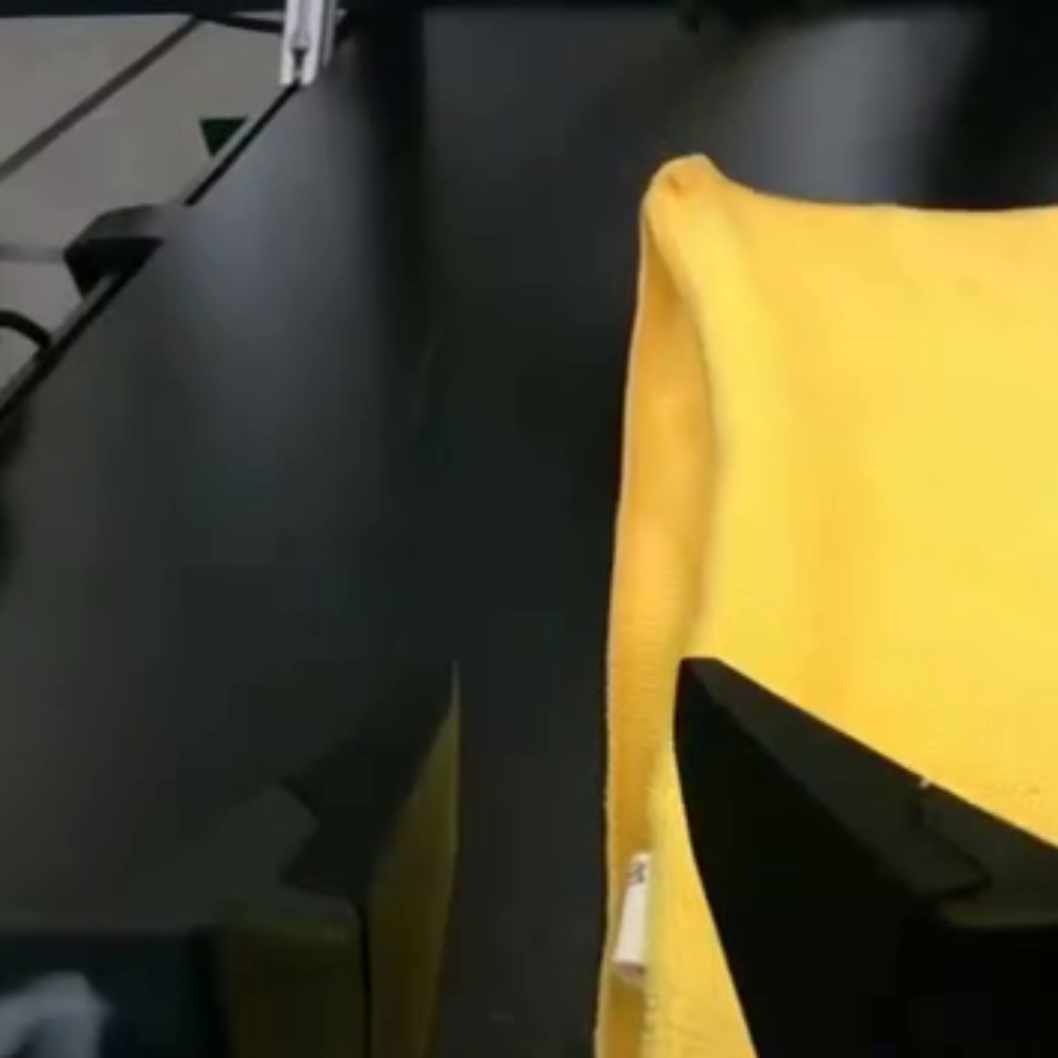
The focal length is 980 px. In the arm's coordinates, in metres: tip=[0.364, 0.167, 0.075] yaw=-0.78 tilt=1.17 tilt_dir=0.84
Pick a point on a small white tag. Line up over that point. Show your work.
Small white tag: pixel (629, 945)
Spot straight below the gripper: (590, 985)
Error right in the picture ~ 0.007 m
Error up in the picture ~ 0.006 m
Picture right, in the arm's axes = (cos(yaw), sin(yaw)) = (cos(-0.78), sin(-0.78)) = (0.711, -0.703)
Picture up, in the arm's axes = (-sin(yaw), cos(yaw)) = (0.703, 0.711)
Move = error right * picture right + error up * picture up = 0.007 * (0.711, -0.703) + 0.006 * (0.703, 0.711) = (0.009, -0.001) m
Goal = tip + move = (0.364, 0.167) + (0.009, -0.001) = (0.373, 0.166) m
Length of the move = sqrt(0.009**2 + (-0.001)**2) = 0.009 m
Lined up before moving (within 0.02 m)? 0.009 < 0.02, so yes
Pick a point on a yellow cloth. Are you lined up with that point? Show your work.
Yellow cloth: pixel (1020, 497)
Spot straight below the gripper: (590, 985)
Error right in the picture ~ 0.112 m
Error up in the picture ~ 0.108 m
Picture right, in the arm's axes = (cos(yaw), sin(yaw)) = (cos(-0.78), sin(-0.78)) = (0.711, -0.703)
Picture up, in the arm's axes = (-sin(yaw), cos(yaw)) = (0.703, 0.711)
Move = error right * picture right + error up * picture up = 0.112 * (0.711, -0.703) + 0.108 * (0.703, 0.711) = (0.156, -0.002) m
Goal = tip + move = (0.364, 0.167) + (0.156, -0.002) = (0.520, 0.165) m
Length of the move = sqrt(0.156**2 + (-0.002)**2) = 0.156 m
Lined up (within 0.02 m)? 0.156 >= 0.02, so no
